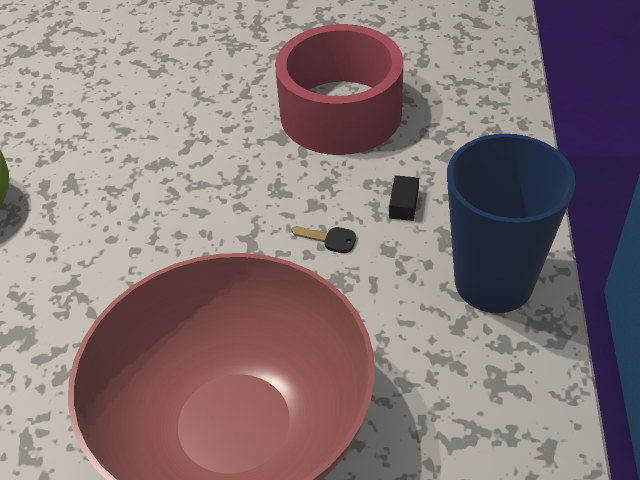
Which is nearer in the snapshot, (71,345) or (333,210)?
(71,345)

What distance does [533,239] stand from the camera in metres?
0.489

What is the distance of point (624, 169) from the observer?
181.0 cm

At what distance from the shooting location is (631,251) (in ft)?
4.700

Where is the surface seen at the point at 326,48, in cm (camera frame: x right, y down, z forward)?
(0.5, -14.5, 68.0)

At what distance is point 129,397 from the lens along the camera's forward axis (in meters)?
0.500

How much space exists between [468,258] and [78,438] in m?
0.235

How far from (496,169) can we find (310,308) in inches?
5.43

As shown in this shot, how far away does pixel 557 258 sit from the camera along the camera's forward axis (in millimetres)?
577

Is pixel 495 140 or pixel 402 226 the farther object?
pixel 402 226

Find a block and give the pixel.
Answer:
(404, 198)

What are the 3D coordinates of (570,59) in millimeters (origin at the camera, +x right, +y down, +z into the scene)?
(572, -412, 2051)

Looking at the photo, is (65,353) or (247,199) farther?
(247,199)

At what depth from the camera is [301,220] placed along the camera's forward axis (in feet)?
1.998

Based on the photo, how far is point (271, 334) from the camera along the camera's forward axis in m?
0.528

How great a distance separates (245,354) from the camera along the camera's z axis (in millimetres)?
530

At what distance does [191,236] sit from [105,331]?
12.7 centimetres

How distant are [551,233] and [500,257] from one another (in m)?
0.031
